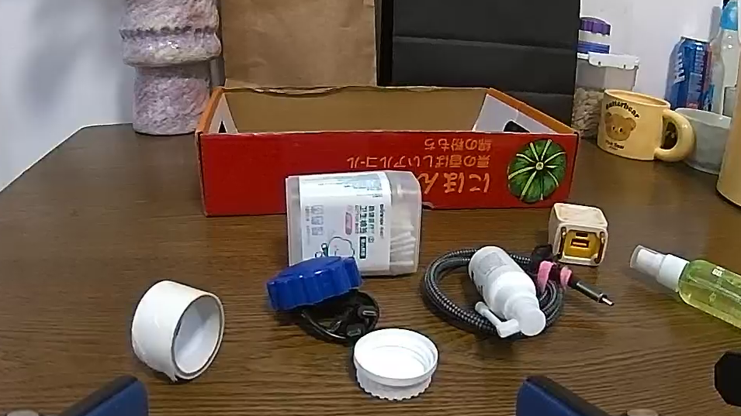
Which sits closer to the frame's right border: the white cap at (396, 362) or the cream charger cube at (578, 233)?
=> the cream charger cube
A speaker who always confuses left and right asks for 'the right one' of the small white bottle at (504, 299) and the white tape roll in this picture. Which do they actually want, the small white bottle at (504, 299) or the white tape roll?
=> the white tape roll
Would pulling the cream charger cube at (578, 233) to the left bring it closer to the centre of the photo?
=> yes
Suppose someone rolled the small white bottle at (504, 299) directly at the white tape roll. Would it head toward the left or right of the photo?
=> left
